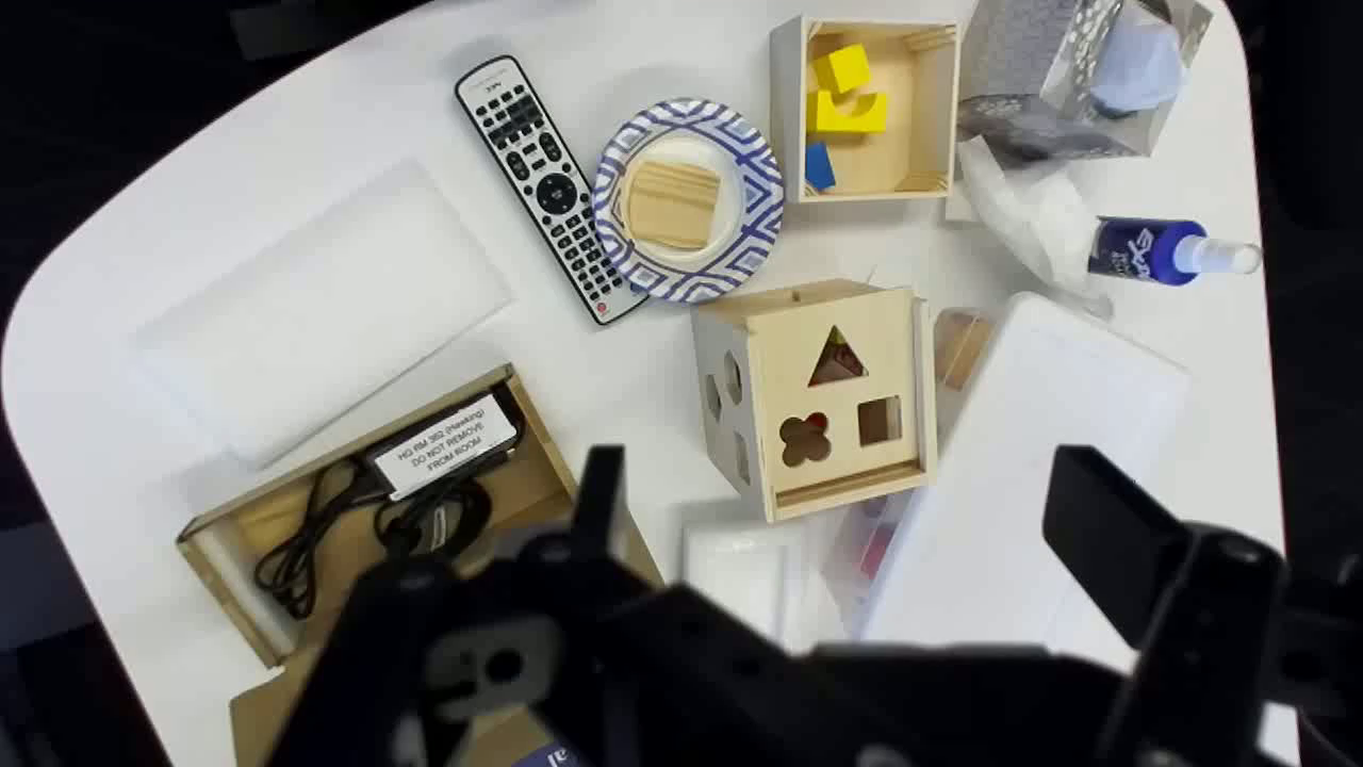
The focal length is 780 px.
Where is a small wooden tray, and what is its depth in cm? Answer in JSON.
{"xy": [789, 117], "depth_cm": 59.8}
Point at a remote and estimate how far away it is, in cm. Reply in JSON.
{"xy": [511, 139], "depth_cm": 56.5}
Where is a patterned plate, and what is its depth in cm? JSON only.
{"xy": [760, 204], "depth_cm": 61.9}
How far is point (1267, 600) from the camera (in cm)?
10.1
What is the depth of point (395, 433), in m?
0.585
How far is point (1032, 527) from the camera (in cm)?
65.3
